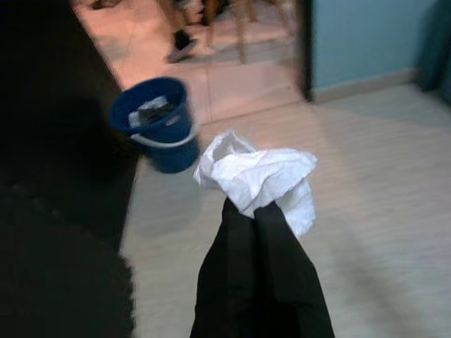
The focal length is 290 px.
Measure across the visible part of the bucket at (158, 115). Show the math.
Physical size ≈ 35.4 cm
Edges: (130, 89), (198, 153)
Apparent size = √((198 - 130)² + (153 - 89)²) = 93 px
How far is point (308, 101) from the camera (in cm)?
123.9
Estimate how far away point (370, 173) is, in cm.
94.8
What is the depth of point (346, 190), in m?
0.93
